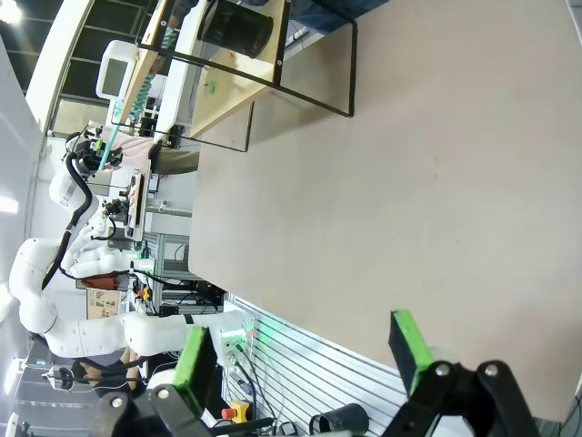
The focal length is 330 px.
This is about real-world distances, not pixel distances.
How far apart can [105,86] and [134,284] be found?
2.47 meters

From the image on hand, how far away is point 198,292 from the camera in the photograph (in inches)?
102.21

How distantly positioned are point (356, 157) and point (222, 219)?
21.21 inches

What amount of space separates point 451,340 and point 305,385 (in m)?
0.54

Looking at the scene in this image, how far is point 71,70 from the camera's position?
4.24 m

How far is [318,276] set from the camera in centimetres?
56.6

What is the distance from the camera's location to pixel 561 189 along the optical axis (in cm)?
25.3

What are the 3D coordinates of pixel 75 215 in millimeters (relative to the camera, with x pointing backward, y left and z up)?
(-874, 676, 31)

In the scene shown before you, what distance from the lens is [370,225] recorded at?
18.88 inches

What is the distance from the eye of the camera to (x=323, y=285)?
0.55m

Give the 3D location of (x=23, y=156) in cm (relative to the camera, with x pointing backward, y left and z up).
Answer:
(-354.2, 390.4, 100.3)

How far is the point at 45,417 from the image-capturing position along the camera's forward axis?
112.46 inches

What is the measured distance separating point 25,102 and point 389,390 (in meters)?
4.92

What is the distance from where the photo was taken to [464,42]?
1.154ft

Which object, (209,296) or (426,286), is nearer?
(426,286)

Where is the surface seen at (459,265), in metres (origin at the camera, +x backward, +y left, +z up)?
(-0.352, -0.199, -0.048)

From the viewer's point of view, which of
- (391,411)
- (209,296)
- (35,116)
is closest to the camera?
(391,411)

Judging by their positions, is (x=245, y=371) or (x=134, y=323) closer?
(x=134, y=323)

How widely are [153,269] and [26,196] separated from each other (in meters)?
3.72

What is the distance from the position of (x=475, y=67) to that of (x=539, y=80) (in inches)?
3.71

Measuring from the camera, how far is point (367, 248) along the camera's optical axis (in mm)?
480

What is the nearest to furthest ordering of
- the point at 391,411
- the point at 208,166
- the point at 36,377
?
the point at 391,411 < the point at 208,166 < the point at 36,377

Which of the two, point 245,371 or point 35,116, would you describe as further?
point 35,116
